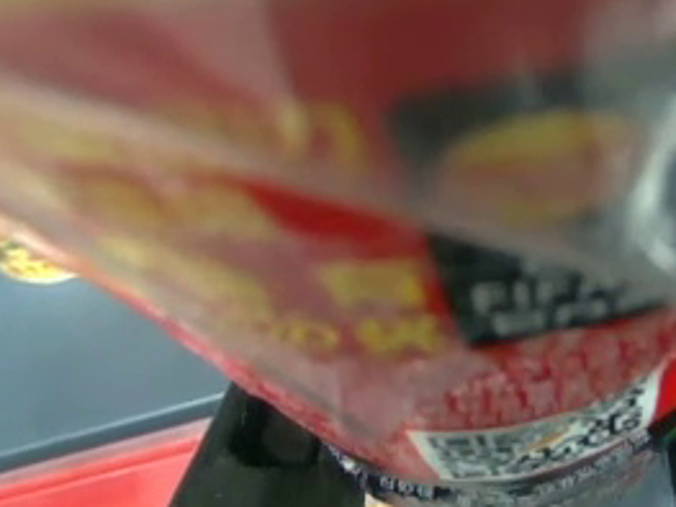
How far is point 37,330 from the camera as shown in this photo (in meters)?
0.329

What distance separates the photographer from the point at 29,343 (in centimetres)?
32.6

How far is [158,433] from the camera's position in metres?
0.298

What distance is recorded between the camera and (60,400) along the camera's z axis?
1.022 feet

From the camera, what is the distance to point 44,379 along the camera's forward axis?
1.040ft

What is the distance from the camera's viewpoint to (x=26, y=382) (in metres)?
0.318

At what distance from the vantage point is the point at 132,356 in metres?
0.315

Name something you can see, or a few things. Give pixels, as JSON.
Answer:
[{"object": "film-wrapped noodle cup", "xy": [466, 248]}]
